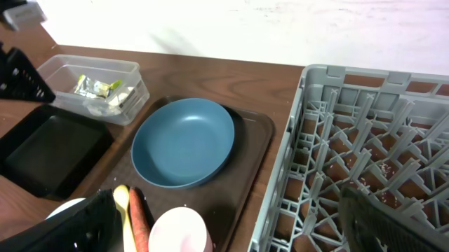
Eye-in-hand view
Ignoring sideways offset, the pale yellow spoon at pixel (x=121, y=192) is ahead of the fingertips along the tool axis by 10.4 inches.
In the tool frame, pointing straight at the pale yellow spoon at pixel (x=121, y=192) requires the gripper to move down.
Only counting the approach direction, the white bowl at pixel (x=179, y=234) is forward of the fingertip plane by 5.2 inches.
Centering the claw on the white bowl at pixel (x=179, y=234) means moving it 2.2 inches to the left and 6.9 inches down.
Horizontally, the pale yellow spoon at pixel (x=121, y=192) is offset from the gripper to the left.
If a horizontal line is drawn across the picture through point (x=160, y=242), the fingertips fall above it.
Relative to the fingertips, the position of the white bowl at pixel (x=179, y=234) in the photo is lower.
